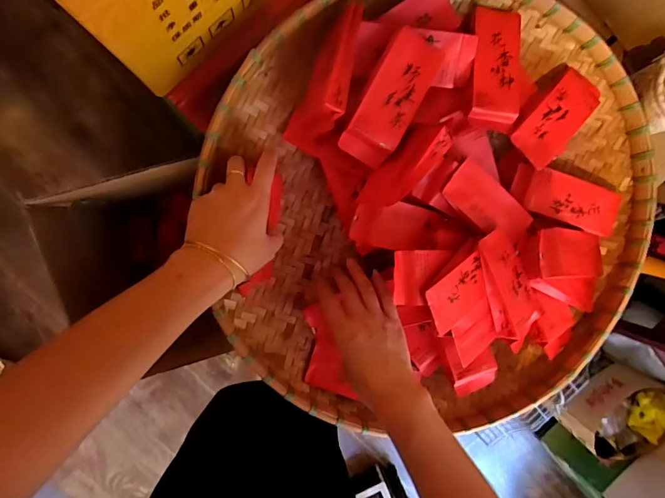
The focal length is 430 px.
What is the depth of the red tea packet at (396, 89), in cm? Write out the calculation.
Endpoints: (424, 39), (358, 160)
Real size ~ 14.5 cm
Apparent size = sqrt((424 - 358)**2 + (160 - 39)**2) = 138 px
Depth = focal length * real size / apparent size = 430 * 14.5 / 138 = 45.2 cm
